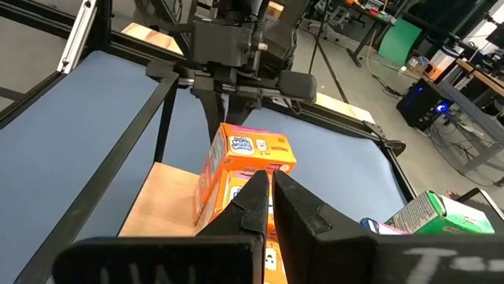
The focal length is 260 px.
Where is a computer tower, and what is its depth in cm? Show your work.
Position in the image: (422, 105)
Opposite edges: (408, 90), (435, 118)
Size in pixels = √((435 - 408)² + (118 - 90)²) = 39 px
Real size ≈ 50.6 cm
Distance from the camera = focal length × real size / size in pixels = 260 × 50.6 / 39 = 337.3 cm
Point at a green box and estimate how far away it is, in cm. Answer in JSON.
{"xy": [433, 215], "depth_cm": 28.1}
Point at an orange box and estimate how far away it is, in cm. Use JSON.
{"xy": [250, 150], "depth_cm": 23.2}
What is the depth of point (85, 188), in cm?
14.4
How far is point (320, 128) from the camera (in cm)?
64.8
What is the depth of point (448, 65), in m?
3.693
